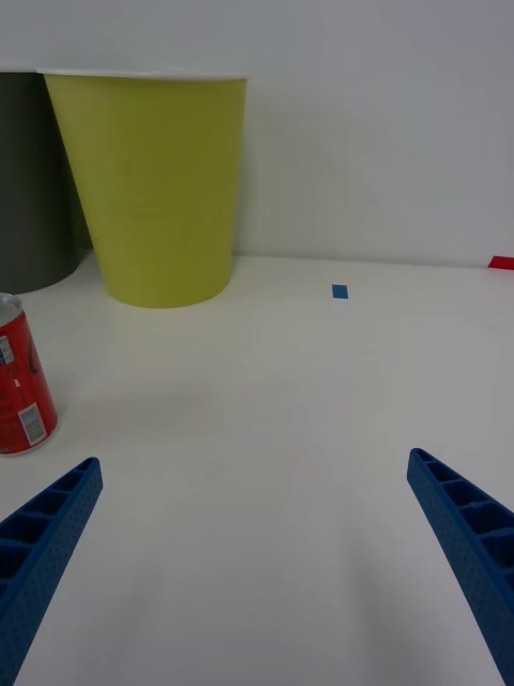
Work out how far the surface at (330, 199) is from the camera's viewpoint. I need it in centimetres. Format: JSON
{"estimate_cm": 56.7}
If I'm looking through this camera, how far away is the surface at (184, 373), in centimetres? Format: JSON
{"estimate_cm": 38.1}
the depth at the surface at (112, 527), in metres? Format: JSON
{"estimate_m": 0.251}
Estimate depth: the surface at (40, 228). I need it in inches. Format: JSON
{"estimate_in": 19.0}
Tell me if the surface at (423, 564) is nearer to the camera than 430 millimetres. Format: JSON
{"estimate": true}
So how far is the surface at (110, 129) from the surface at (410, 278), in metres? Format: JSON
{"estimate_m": 0.409}
